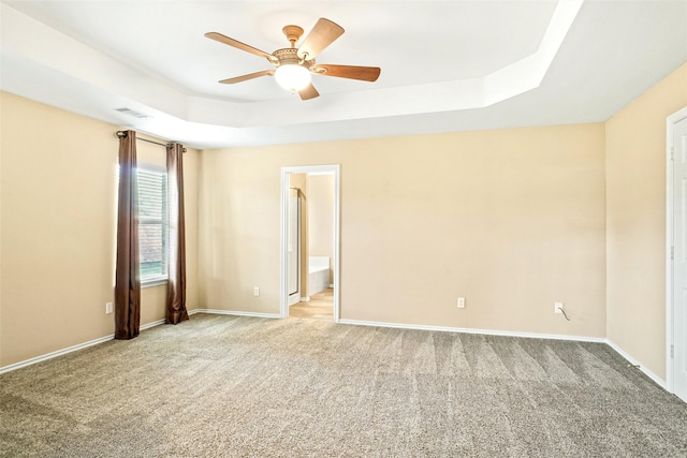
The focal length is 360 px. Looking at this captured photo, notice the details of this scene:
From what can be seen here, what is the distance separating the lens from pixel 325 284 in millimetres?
7742

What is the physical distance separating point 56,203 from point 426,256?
4139mm

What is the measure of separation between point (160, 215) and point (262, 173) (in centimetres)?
150

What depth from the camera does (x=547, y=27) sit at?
2.70 m

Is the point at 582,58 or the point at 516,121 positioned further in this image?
the point at 516,121

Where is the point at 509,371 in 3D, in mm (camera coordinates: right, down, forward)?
(1503, 1294, 3277)

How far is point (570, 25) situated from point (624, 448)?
2571 millimetres

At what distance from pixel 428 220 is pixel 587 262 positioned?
1.85 m

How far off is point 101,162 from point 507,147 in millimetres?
4757

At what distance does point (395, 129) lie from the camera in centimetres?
444

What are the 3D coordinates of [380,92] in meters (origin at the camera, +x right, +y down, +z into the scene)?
(0.41, -1.50, 3.97)

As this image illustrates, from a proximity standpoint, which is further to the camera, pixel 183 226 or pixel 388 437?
pixel 183 226

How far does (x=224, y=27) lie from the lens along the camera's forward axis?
2785 millimetres

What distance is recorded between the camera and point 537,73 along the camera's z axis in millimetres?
3057

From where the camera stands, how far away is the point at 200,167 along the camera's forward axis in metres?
5.59

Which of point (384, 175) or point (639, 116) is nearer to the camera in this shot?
point (639, 116)

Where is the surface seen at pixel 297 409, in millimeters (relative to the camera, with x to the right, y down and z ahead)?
(-329, 1299, 2604)

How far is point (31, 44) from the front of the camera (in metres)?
2.64

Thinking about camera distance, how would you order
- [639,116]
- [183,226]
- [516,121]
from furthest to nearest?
[183,226] → [516,121] → [639,116]

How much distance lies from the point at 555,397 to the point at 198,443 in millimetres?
2580

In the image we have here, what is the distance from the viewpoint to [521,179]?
4355 mm

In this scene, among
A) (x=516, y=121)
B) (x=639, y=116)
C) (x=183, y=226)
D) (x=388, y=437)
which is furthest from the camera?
(x=183, y=226)

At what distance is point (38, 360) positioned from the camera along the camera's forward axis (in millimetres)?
3465
